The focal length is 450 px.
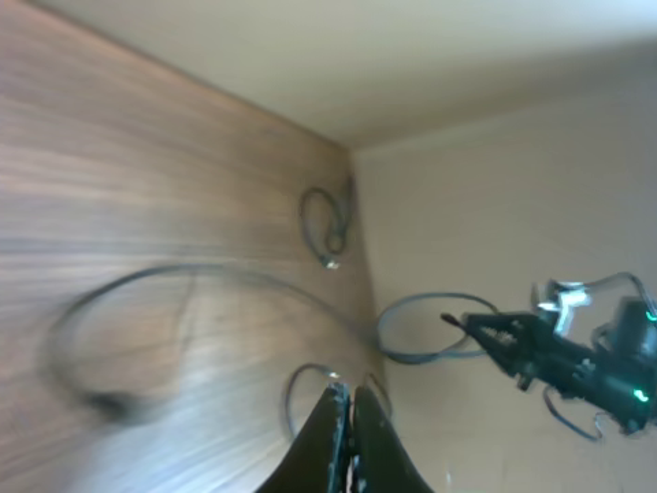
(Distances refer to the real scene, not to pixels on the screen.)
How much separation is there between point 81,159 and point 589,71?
32.05 inches

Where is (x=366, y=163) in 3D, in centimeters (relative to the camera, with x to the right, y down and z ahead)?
(8.9, -19.2, 102.9)

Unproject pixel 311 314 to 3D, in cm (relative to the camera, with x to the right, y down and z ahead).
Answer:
(-2.8, 11.6, 76.6)

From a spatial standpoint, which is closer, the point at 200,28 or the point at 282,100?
the point at 200,28

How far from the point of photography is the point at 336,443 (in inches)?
2.64

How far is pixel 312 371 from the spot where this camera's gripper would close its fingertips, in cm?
66.4

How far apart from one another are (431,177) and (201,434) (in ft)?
2.25

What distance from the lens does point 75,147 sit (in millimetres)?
435

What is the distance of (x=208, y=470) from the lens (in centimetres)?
50.9

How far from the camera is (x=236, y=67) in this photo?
0.59m

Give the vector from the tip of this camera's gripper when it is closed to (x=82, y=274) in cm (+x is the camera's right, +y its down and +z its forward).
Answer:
(-23.0, -0.8, 32.5)

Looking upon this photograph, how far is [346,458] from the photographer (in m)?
0.07

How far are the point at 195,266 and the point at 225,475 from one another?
25.2 cm

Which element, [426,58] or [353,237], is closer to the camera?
[426,58]

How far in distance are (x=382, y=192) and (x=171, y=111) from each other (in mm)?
558

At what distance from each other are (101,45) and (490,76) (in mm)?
577

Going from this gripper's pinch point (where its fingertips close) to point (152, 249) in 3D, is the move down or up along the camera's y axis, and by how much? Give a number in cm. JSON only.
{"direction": "up", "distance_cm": 3.0}

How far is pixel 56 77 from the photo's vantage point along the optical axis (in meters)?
0.43

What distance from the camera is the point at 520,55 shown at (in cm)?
67.1

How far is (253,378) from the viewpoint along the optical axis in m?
0.60

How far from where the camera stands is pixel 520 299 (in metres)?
0.87

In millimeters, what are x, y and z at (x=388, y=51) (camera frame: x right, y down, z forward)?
(83, -269, 606)

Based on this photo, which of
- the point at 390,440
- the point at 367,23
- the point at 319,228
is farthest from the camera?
the point at 319,228

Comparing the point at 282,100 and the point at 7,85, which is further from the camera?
the point at 282,100

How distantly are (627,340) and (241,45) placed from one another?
55.5 centimetres

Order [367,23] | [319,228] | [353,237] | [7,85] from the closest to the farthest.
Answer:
1. [7,85]
2. [367,23]
3. [319,228]
4. [353,237]

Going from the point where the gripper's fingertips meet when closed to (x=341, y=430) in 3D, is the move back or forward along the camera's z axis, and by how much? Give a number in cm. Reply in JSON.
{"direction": "back", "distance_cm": 2.3}
